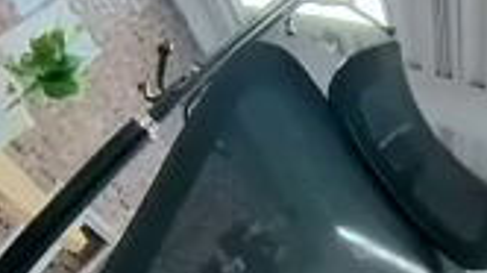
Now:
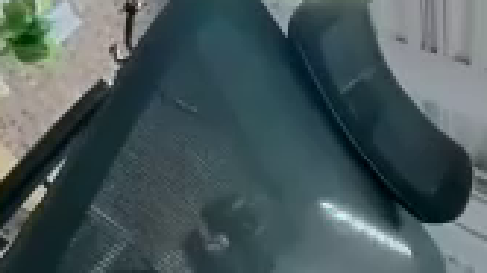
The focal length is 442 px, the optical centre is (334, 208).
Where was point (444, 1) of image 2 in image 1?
[459, 28]
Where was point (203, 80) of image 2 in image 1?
[250, 135]
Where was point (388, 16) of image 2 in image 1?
[403, 43]
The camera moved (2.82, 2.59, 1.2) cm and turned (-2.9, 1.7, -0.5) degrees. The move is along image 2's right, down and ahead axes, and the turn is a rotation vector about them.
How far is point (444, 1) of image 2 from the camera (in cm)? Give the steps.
Match in image 1: (459, 28)
Lens distortion: too large to triangulate
Depth by eye ≈ 236.4 cm
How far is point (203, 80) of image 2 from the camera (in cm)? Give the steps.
Match in image 1: (250, 135)
Lens distortion: too large to triangulate
Depth by eye ≈ 37.4 cm
